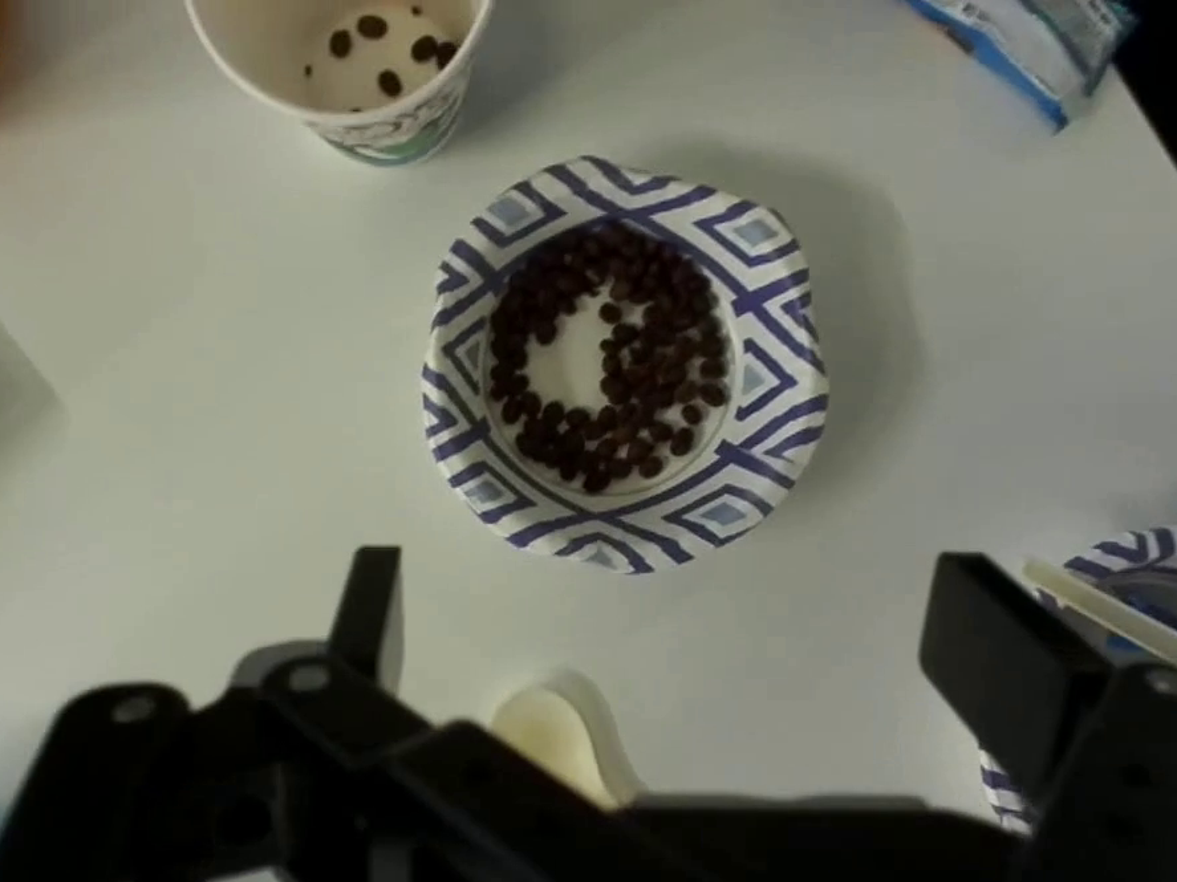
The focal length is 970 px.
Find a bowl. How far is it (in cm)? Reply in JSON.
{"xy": [637, 528], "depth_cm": 36.3}
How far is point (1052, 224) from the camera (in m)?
0.369
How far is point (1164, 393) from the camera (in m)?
0.372
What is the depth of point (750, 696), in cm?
39.1
